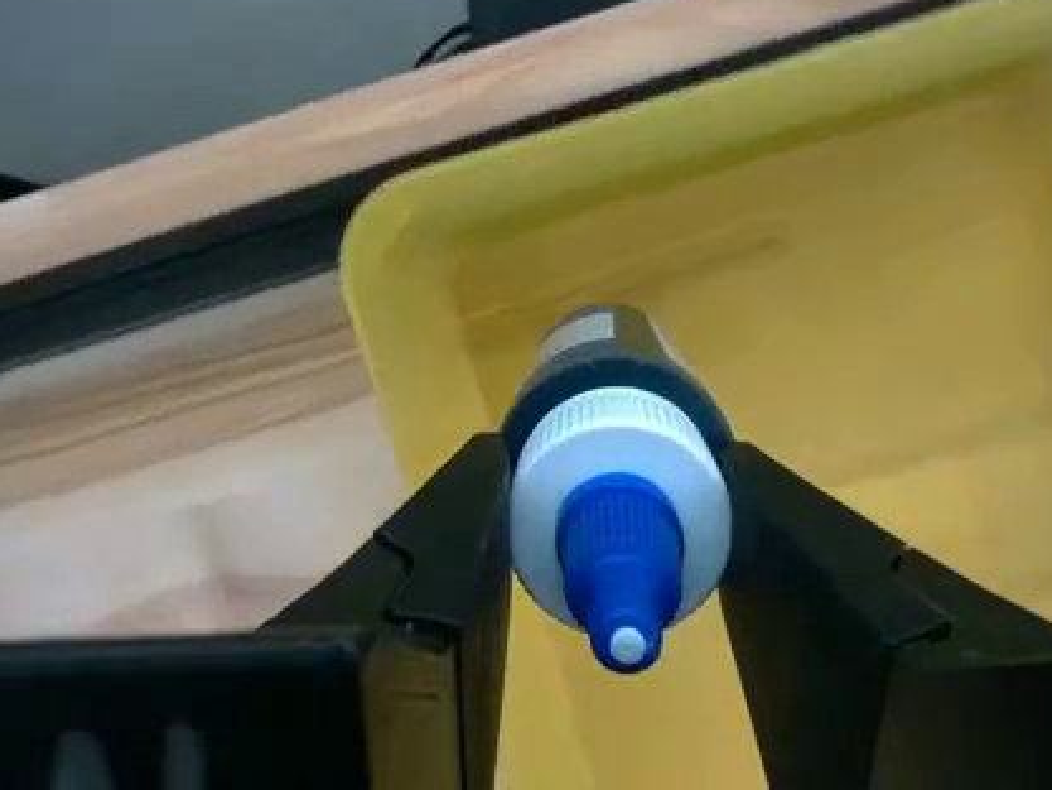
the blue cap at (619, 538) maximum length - 2.1 centimetres
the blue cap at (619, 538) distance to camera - 8.3 centimetres
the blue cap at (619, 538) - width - 1.2 centimetres
